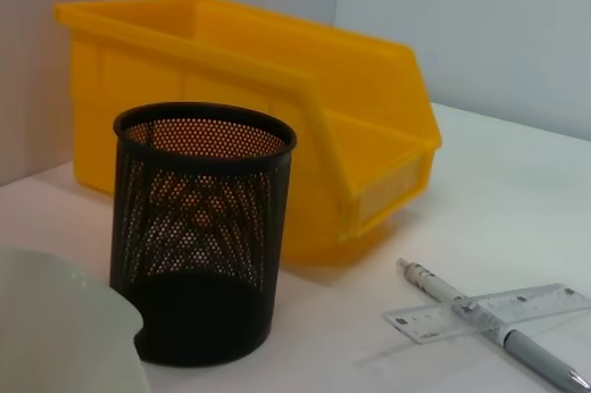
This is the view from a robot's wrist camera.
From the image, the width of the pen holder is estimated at 3 in.
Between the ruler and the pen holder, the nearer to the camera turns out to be the pen holder.
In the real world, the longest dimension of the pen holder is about 5 in.
